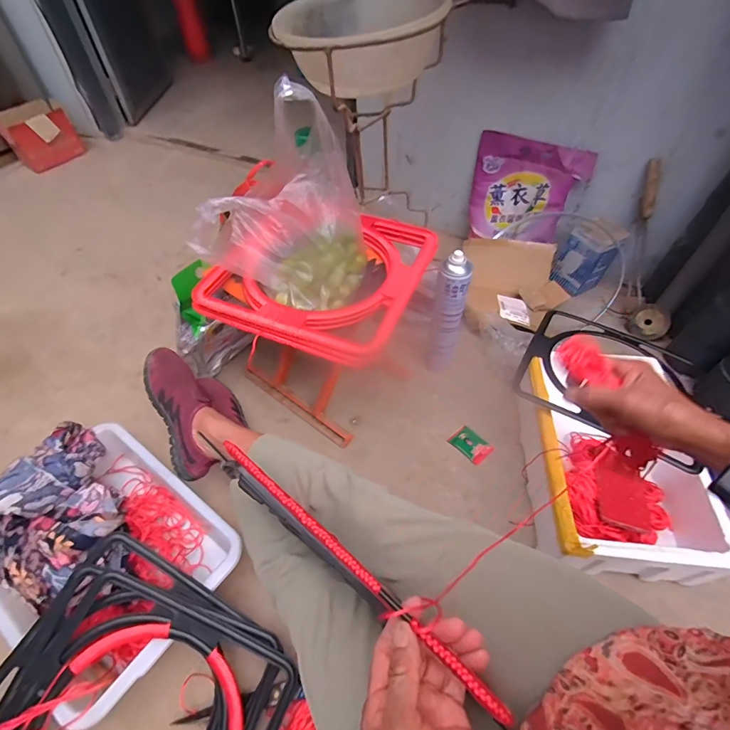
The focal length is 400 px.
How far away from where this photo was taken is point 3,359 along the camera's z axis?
1.050 metres

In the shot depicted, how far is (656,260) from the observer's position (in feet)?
3.434

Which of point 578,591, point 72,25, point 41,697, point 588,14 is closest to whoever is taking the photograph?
point 578,591

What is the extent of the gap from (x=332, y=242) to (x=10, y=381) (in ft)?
3.090

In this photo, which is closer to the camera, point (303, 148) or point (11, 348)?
point (303, 148)

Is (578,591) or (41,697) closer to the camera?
(578,591)

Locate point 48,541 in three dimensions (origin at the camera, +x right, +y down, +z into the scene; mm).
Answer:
(-510, 283, 640)

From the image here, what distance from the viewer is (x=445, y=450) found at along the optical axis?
85.4 cm

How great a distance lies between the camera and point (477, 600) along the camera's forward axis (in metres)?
0.401

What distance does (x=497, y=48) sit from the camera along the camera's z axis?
872 mm

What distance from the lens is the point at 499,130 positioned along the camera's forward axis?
1.063 m

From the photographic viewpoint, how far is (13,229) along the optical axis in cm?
137.1

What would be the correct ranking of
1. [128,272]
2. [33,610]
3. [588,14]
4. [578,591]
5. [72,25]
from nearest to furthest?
[578,591] < [33,610] < [588,14] < [128,272] < [72,25]

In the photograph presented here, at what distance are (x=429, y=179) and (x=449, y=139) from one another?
0.134 m

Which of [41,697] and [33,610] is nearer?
[41,697]

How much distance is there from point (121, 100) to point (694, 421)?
2.399 meters

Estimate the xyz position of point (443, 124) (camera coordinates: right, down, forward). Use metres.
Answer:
(0.217, -0.662, 1.097)

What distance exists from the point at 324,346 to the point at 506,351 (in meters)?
0.488

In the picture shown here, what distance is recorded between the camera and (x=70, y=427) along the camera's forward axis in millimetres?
772

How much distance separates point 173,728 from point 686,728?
0.638 metres

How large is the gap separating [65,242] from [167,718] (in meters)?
1.383

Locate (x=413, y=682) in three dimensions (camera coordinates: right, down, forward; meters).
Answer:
(0.031, 0.206, 0.258)

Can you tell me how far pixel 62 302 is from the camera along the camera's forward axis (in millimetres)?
1178
